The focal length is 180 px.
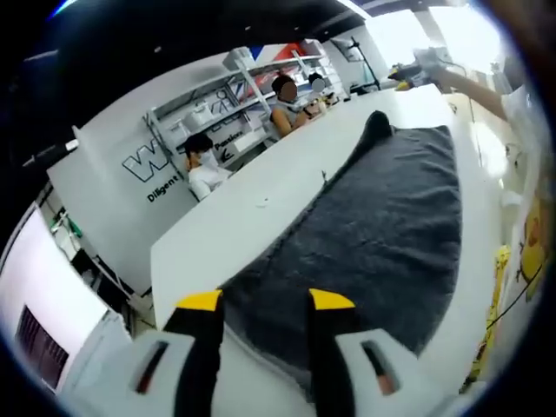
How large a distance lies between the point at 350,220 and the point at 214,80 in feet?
9.598

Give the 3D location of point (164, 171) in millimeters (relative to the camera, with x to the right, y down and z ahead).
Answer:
(-1704, -592, 2483)

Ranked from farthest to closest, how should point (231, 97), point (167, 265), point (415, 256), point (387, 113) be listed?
point (231, 97), point (387, 113), point (167, 265), point (415, 256)

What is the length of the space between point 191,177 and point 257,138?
152.3 cm

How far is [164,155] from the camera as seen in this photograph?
96.77 inches

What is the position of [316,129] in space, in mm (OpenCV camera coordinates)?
(284, -513, 1082)

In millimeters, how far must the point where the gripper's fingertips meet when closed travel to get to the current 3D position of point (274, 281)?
186

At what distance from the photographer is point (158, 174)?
2.426m

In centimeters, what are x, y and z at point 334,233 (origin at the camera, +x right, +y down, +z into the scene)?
(11.0, 4.3, 31.5)

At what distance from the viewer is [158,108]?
1797 mm

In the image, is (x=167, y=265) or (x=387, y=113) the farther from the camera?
(x=387, y=113)

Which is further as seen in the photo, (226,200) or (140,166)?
(140,166)

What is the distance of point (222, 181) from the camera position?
1.581 meters

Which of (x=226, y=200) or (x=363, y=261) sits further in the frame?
(x=226, y=200)

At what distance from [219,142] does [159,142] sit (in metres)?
1.104

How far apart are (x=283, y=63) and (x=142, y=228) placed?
422.4 cm

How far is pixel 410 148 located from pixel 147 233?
3.026 metres

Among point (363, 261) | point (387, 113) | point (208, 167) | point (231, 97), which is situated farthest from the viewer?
point (231, 97)

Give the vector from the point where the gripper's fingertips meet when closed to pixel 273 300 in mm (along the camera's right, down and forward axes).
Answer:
(3, 96, 144)

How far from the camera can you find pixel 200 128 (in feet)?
6.680

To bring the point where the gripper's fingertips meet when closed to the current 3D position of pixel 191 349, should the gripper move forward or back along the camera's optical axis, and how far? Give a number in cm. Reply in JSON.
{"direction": "back", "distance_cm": 7.4}

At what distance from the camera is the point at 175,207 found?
2.617 metres

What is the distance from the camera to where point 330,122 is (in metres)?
1.070

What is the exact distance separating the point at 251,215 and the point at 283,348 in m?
0.415

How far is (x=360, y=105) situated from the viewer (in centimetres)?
117.7

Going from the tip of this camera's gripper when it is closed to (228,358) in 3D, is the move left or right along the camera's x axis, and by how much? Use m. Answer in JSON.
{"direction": "left", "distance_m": 0.067}

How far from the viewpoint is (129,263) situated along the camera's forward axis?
201.8cm
